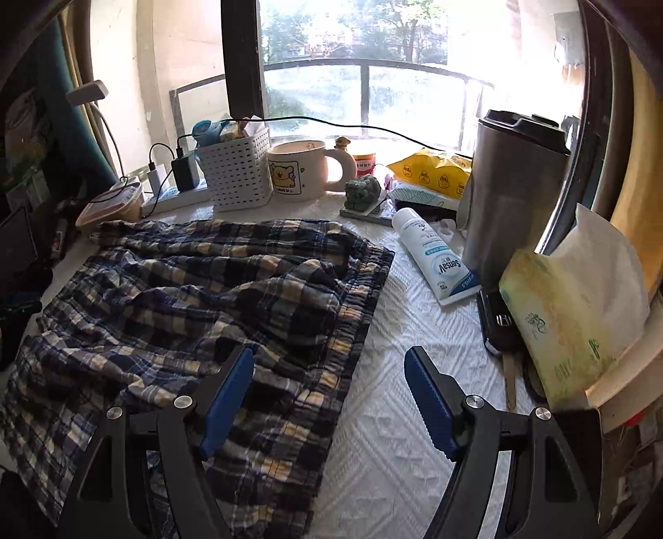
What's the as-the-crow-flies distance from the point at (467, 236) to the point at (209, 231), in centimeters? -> Around 28.1 centimeters.
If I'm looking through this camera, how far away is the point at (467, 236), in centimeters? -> Around 22.3 centimeters.
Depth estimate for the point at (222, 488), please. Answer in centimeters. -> Around 8.6 centimeters.
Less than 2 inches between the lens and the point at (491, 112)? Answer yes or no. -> No.
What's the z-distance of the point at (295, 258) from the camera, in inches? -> Around 9.0 inches.
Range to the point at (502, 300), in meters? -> Around 0.181 meters.
